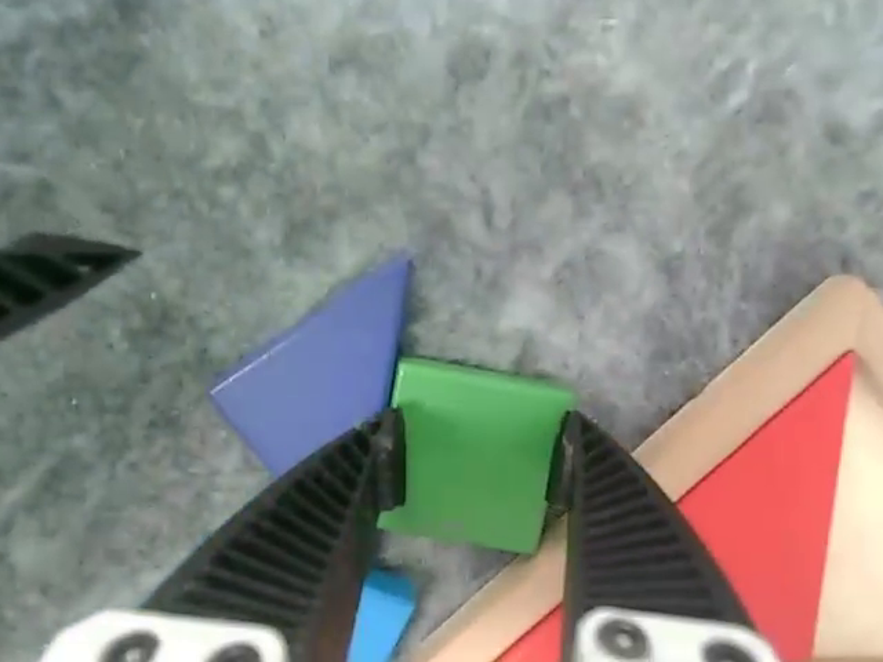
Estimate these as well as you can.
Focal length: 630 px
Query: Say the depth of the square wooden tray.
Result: 12 centimeters
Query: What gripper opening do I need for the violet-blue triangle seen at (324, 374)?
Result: 2 centimeters
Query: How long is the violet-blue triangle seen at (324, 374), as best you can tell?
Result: 4 centimeters
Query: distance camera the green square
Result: 12 centimeters
